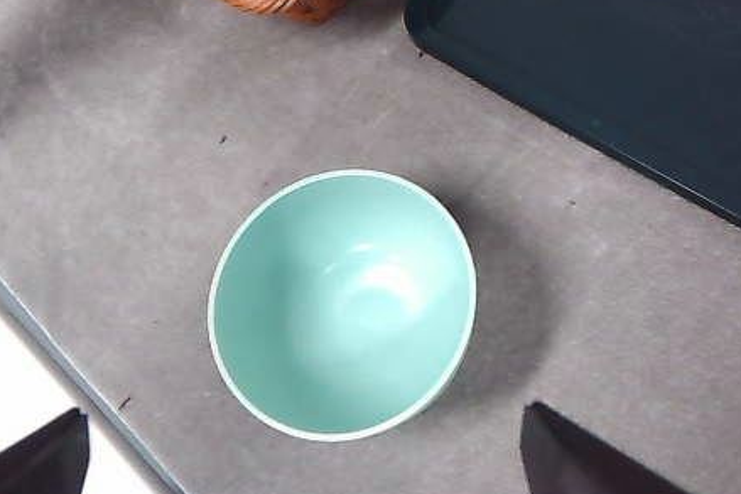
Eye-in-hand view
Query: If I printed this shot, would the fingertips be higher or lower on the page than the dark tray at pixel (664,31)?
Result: In the shot, the fingertips appear lower than the dark tray at pixel (664,31).
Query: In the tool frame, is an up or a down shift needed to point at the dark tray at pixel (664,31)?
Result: Move the gripper up.
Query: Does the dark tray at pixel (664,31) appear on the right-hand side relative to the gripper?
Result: yes
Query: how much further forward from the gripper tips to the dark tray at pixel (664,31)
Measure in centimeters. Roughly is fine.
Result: Around 27 cm forward.
